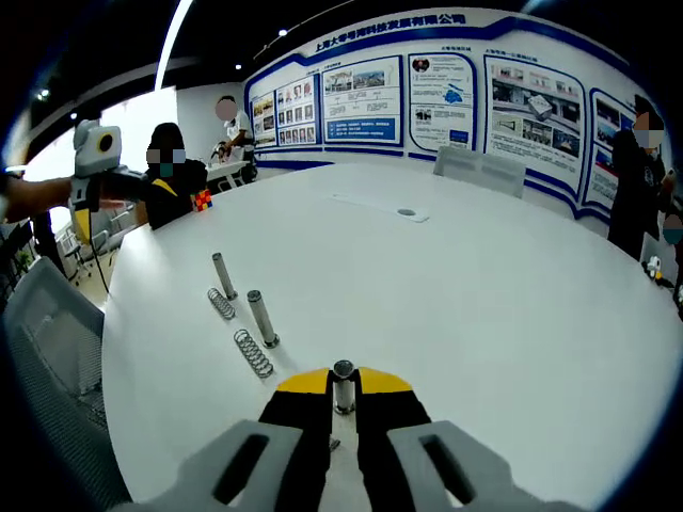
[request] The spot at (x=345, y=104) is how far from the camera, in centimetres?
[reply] 219.8 centimetres from the camera.
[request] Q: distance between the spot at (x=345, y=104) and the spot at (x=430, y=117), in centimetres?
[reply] Somewhere around 109.1 centimetres.
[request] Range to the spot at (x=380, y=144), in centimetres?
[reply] Approximately 220.3 centimetres.
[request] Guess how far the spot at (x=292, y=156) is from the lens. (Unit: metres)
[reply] Close to 3.255 metres.
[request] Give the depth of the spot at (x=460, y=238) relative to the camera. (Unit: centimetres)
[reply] Estimated at 36.3 centimetres.
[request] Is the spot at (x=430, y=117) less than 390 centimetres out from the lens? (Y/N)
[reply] Y.
